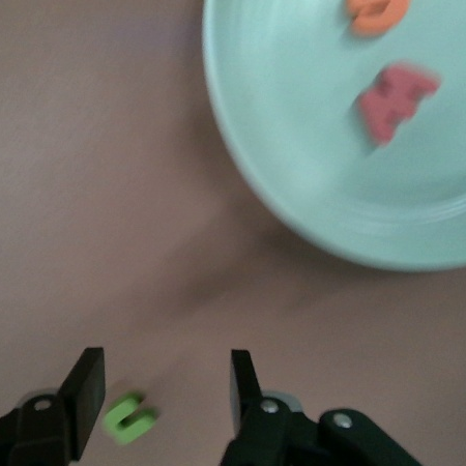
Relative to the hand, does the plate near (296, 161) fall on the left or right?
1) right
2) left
1
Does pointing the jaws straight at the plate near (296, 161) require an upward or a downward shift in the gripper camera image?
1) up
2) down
1
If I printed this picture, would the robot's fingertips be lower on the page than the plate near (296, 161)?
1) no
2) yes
2
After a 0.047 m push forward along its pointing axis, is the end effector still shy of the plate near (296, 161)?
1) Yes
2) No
2
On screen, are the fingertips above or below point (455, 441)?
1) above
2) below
1
